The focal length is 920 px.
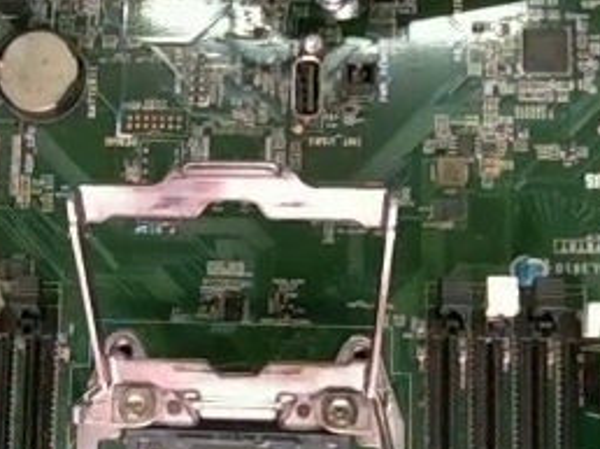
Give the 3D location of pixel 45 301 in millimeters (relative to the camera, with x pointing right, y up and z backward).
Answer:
(-61, -18, -217)

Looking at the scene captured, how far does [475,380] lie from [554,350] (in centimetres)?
1.9

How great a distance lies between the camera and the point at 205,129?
0.730 feet

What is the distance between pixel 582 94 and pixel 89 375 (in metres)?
0.136

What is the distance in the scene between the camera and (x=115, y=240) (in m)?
0.220

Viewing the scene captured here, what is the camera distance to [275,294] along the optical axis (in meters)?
0.219

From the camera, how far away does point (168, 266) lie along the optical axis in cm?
21.9

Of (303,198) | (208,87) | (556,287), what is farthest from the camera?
(208,87)

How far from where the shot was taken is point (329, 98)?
0.224m

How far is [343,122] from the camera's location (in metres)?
0.224

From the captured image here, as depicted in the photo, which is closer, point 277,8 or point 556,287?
point 556,287

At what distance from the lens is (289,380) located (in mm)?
207

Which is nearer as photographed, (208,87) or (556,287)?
(556,287)

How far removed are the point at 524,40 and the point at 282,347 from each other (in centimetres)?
9.5

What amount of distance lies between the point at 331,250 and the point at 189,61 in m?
0.058

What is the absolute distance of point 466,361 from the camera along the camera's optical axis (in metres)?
0.214

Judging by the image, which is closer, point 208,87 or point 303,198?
point 303,198

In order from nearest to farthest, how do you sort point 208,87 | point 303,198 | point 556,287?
point 303,198
point 556,287
point 208,87

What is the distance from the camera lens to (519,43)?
0.226 metres

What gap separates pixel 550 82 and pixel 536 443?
0.085 m

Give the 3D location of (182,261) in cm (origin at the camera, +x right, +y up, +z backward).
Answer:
(-2.8, -0.9, -21.9)

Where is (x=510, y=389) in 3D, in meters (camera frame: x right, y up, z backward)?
(0.048, -0.038, -0.214)

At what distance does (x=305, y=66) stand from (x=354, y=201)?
5.6 cm
